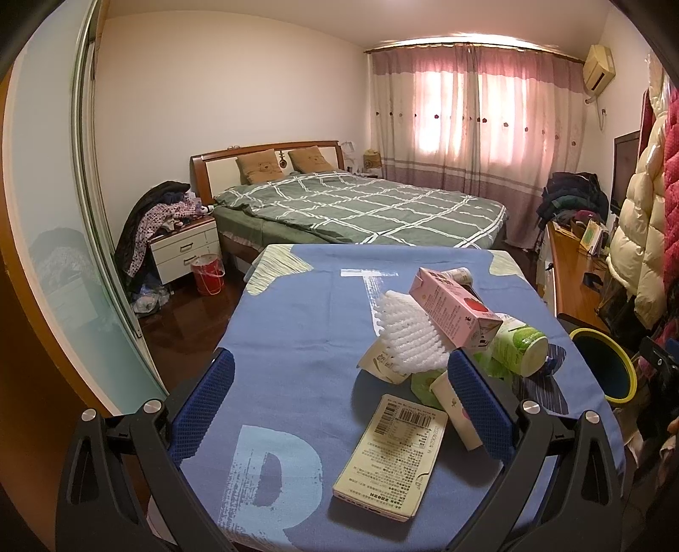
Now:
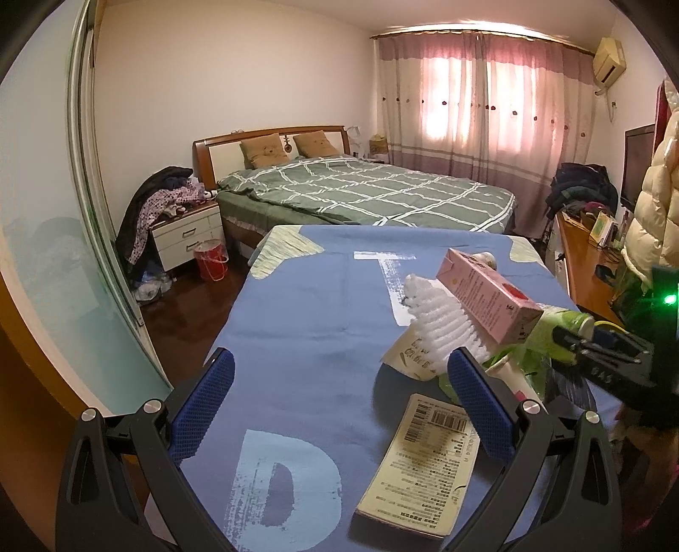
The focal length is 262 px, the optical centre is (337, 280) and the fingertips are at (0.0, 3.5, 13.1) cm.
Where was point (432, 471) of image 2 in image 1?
[398, 459]
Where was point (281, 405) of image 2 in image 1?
[271, 405]
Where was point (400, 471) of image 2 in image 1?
[370, 459]
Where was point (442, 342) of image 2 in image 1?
[404, 348]
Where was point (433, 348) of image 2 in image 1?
[396, 354]
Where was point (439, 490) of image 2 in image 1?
[404, 476]
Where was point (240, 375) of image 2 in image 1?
[239, 376]
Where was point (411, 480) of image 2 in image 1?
[379, 466]
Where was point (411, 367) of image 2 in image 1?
[384, 371]
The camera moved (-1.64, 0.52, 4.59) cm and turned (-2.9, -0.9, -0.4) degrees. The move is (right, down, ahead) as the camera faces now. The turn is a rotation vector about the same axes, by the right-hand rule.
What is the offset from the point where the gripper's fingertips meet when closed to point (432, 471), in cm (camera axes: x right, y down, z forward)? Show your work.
Match in image 1: (398, 459)
Lens distortion: too large to triangulate
Depth by eye: about 15.2 cm
Right of the camera: about 7.3 cm
Down from the camera: about 14.7 cm
From the fingertips = (right, down, depth) - fingertips = (7.3, 14.7, 15.2) - (0.0, 3.5, 13.1) = (7.3, 11.2, 2.1) cm
If I closed now, would that point be between the fingertips? no
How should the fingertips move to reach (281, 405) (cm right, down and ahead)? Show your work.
Match in image 1: (271, 405)
Lens distortion: too large to triangulate
Depth by eye: about 24.2 cm
Right of the camera: about -5.7 cm
Down from the camera: about 12.9 cm
From the fingertips = (right, down, depth) - fingertips = (-5.7, 12.9, 24.2) - (0.0, 3.5, 13.1) = (-5.7, 9.4, 11.1) cm
If I closed now, would that point be between the fingertips? no
